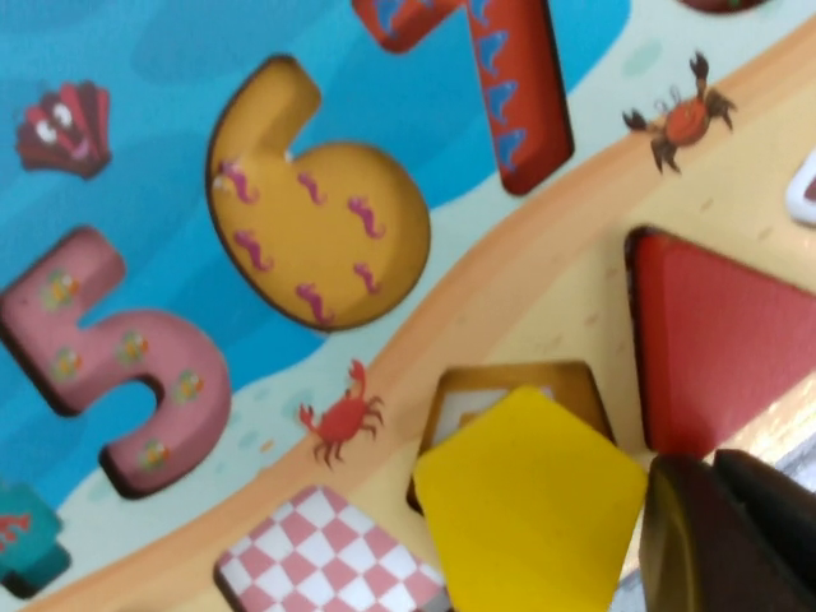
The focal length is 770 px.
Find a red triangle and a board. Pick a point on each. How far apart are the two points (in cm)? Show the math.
Red triangle: at (721, 346), depth ≈ 11.4 cm
Board: at (154, 77), depth ≈ 10.9 cm
Gap in the image plane ≈ 8.9 cm
Depth gap = 11.4 - 10.9 = 0.5 cm
Straight-line distance = √(gap in the image plane² + depth gap²) = √(8.9² + 0.5²) = 8.9 cm
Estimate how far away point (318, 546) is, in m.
0.12
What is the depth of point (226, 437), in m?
0.12
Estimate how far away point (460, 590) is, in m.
0.11
